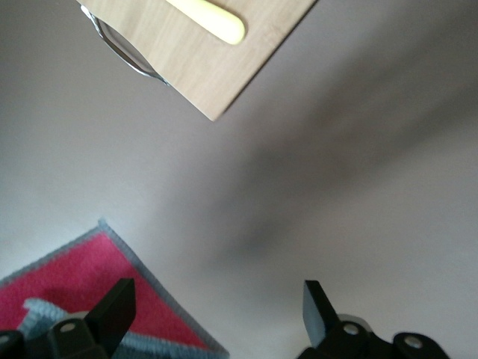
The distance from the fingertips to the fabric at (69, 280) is 8.7 cm.
